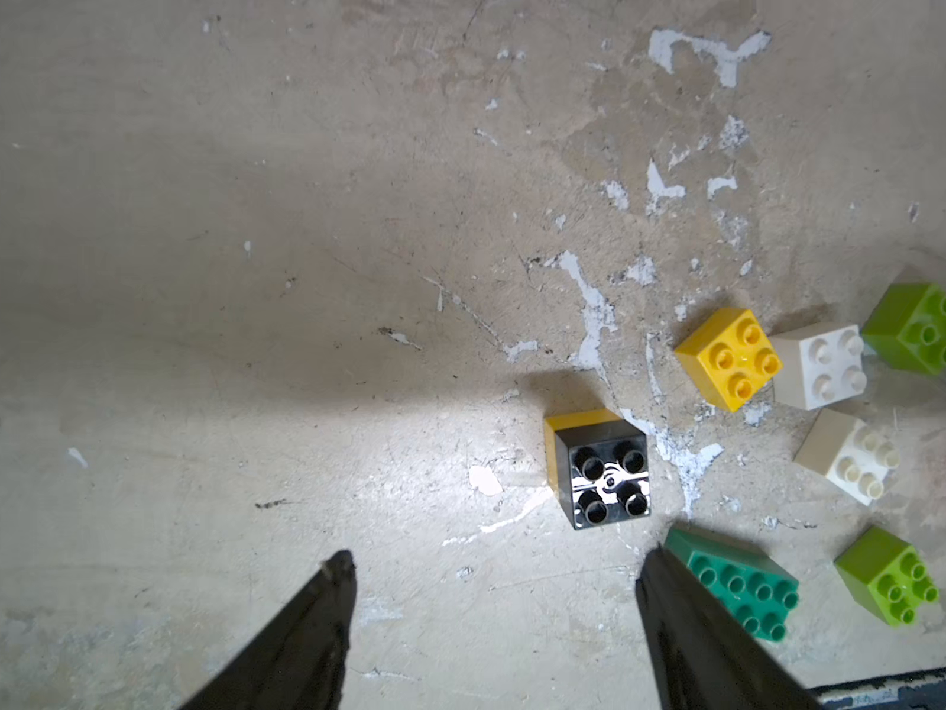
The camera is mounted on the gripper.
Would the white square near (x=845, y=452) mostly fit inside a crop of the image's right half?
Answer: yes
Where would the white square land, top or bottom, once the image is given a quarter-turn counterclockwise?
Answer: top
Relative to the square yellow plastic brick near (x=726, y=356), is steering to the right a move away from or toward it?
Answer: toward
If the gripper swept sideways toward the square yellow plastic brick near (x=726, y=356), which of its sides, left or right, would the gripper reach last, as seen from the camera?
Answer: right
